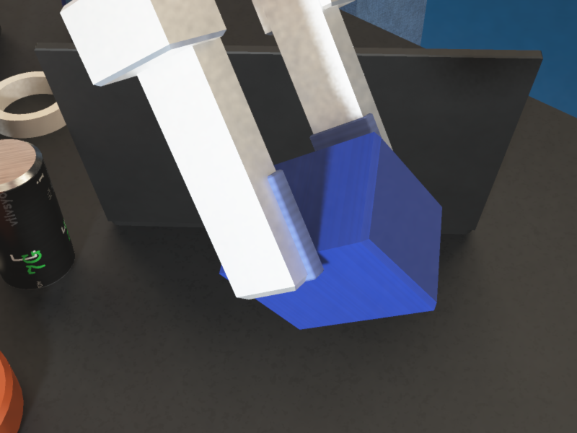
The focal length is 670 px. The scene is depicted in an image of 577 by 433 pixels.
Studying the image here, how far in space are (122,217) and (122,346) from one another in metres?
0.138

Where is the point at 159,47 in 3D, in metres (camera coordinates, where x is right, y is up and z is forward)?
(-0.027, 0.035, 0.140)

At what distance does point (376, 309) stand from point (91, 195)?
542 millimetres

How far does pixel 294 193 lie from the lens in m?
0.186

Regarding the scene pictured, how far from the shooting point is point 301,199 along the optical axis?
0.183 m

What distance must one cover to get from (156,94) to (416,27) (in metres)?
2.041

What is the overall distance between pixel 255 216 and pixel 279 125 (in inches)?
14.46

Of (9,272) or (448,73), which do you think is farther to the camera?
(9,272)

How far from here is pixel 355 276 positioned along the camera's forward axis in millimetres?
176

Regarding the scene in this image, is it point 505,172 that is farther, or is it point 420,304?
point 505,172

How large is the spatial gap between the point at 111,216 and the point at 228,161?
0.503 metres

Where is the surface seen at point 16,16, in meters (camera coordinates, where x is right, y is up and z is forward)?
(-0.387, 0.284, 0.953)

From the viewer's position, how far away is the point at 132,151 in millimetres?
553

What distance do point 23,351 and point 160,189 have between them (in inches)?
6.93

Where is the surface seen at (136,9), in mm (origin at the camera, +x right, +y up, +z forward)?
(-32, 43, 139)

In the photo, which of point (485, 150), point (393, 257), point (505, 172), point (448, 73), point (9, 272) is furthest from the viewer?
point (505, 172)

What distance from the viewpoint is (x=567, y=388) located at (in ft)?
1.699

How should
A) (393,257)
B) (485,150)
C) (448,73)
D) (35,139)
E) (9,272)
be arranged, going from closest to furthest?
(393,257)
(448,73)
(485,150)
(9,272)
(35,139)

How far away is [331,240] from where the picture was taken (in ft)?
0.549

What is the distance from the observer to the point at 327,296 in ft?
0.619

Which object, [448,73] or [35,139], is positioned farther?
[35,139]

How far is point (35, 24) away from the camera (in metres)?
0.936

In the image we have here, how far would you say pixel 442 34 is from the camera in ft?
8.055
